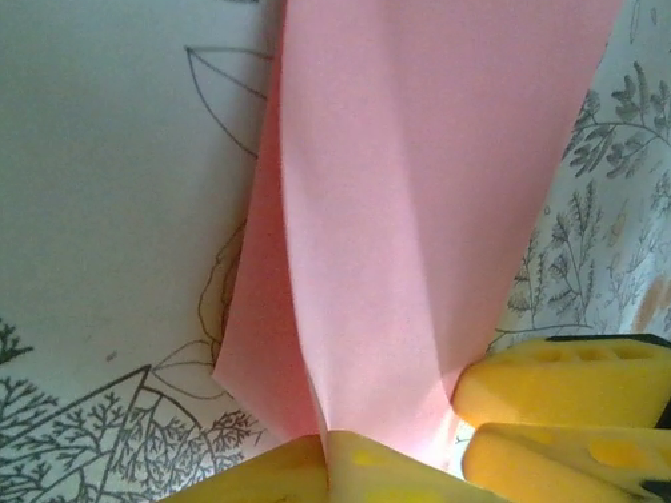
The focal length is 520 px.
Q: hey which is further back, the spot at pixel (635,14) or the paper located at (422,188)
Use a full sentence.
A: Measured from the camera, the farther of the spot at pixel (635,14) and the paper located at (422,188) is the spot at pixel (635,14).
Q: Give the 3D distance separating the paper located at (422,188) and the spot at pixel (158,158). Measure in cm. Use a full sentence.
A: The estimated distance from the spot at pixel (158,158) to the paper located at (422,188) is 5.7 centimeters.
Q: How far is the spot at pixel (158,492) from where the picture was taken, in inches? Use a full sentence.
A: The distance from the camera to the spot at pixel (158,492) is 3.4 inches.
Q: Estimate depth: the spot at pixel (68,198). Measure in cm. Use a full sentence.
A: The spot at pixel (68,198) is at a depth of 6.2 centimeters.
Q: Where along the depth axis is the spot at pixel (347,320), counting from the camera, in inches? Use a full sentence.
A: The range from the camera to the spot at pixel (347,320) is 4.1 inches.
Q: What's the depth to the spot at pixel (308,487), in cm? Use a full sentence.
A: The z-distance from the camera to the spot at pixel (308,487) is 7.0 centimeters.
